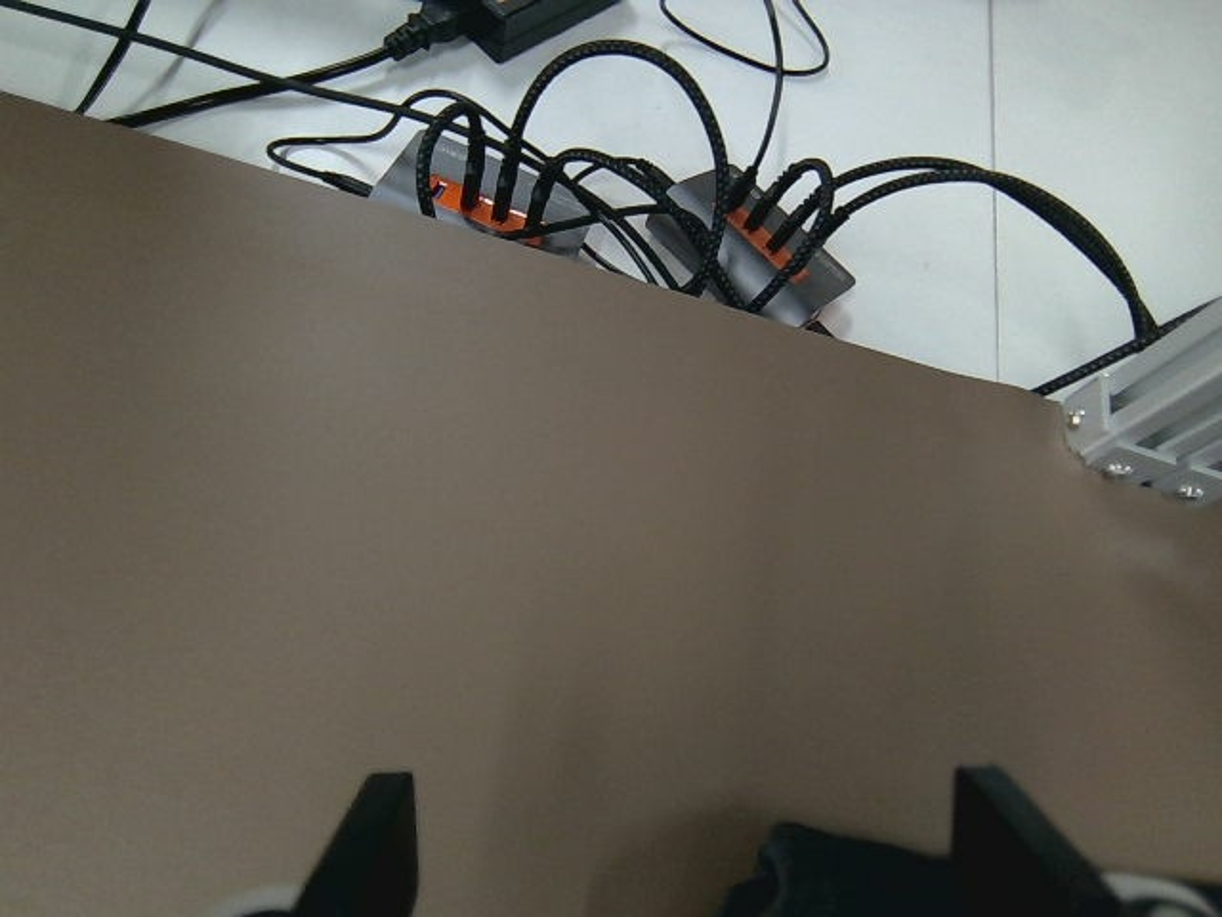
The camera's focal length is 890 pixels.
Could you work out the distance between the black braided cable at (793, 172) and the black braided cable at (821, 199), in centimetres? ~4.3 cm
